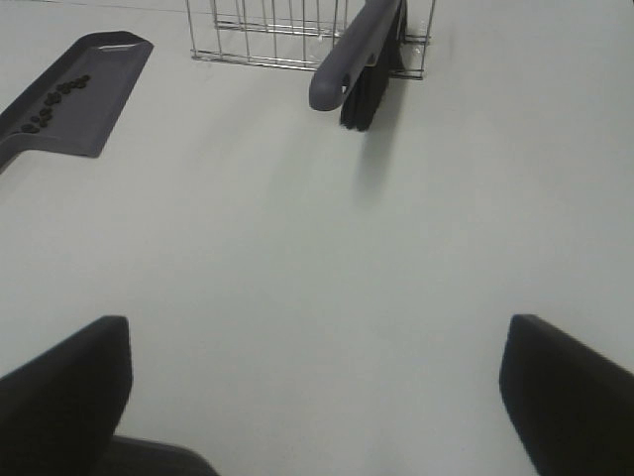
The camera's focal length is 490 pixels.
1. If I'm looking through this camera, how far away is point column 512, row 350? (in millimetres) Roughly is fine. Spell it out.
One hundred fifteen millimetres
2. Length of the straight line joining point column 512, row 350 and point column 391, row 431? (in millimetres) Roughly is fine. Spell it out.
Two hundred fifty-six millimetres
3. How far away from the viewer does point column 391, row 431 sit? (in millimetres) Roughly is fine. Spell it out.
Three hundred forty-four millimetres
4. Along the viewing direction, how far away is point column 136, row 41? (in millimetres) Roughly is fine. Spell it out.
Six hundred sixty-one millimetres
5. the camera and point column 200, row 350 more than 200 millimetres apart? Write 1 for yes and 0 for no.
1
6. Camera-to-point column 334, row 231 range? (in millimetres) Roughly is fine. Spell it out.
Four hundred fifty-six millimetres
